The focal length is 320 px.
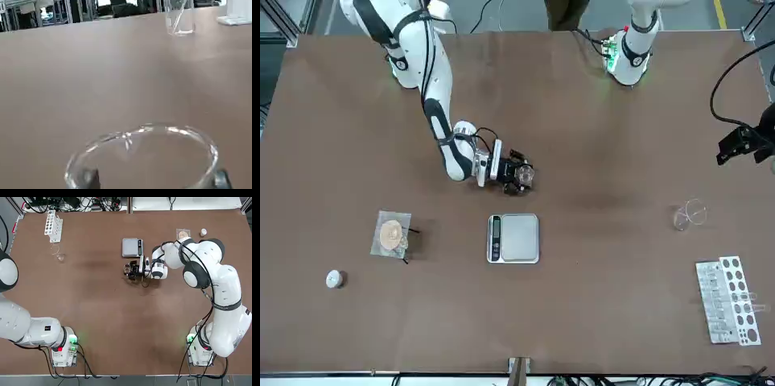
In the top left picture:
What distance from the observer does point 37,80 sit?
53.2 centimetres

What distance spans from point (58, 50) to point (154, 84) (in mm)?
387

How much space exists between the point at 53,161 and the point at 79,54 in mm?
428

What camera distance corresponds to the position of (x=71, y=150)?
293 mm

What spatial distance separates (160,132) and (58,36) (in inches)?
33.93

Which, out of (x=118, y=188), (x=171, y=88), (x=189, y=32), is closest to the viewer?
(x=118, y=188)

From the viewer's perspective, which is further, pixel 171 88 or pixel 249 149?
pixel 171 88

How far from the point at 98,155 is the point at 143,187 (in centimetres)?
2.9

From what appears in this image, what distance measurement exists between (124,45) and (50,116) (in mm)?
369

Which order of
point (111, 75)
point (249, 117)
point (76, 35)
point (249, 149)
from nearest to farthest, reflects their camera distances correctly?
1. point (249, 149)
2. point (249, 117)
3. point (111, 75)
4. point (76, 35)

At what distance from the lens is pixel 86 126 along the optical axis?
0.335 m

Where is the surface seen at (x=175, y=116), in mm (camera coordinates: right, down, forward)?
(51, 23, 327)

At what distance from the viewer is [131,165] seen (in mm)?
163

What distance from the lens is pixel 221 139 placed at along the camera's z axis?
0.880 ft

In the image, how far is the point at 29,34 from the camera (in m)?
1.094

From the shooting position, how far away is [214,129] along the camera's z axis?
0.948 feet

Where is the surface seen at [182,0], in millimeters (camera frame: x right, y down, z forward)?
(130, -219, 720)

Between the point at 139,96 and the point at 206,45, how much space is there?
28.0cm

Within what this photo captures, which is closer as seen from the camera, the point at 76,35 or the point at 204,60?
the point at 204,60

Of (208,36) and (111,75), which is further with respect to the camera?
(208,36)

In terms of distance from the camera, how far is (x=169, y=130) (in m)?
0.160

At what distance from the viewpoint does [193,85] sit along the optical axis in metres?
0.407

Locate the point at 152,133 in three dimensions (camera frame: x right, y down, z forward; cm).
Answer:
(1.4, 1.9, 16.2)
